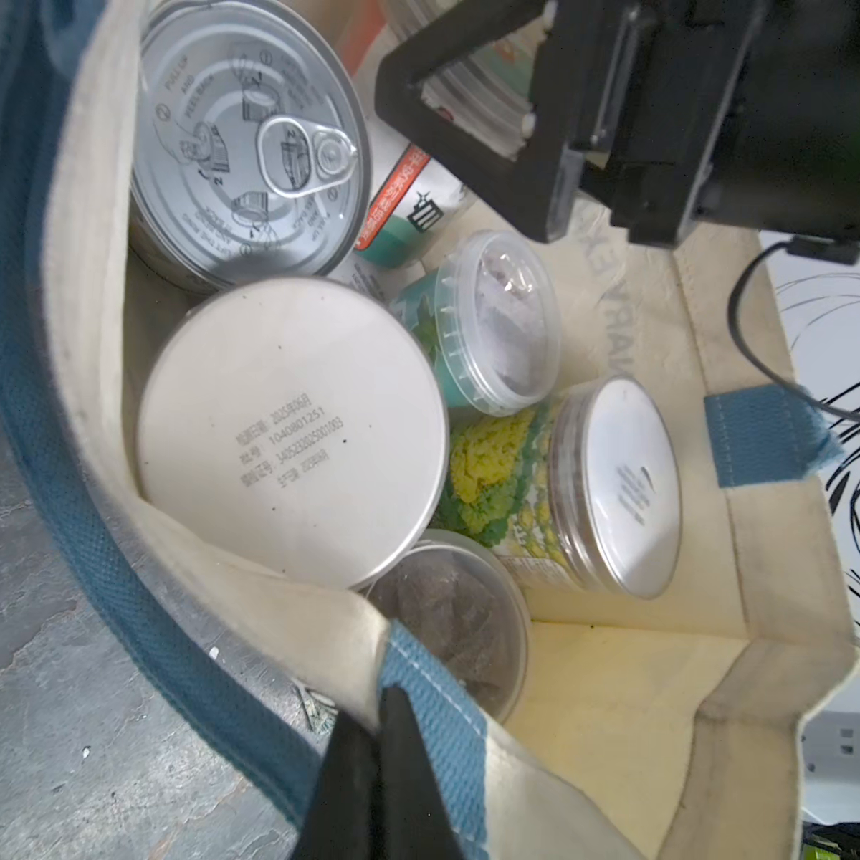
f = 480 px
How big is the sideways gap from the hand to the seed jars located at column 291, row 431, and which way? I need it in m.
Just about 0.021 meters left.
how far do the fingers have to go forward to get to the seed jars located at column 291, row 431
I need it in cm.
5.2 centimeters more.
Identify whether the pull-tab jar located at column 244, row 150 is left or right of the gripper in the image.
Left, no doubt.
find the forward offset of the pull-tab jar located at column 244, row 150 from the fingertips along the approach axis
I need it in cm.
10.2 centimeters more.
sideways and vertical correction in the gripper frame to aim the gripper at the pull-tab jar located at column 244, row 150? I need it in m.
Move 0.038 meters left and 0.094 meters up.
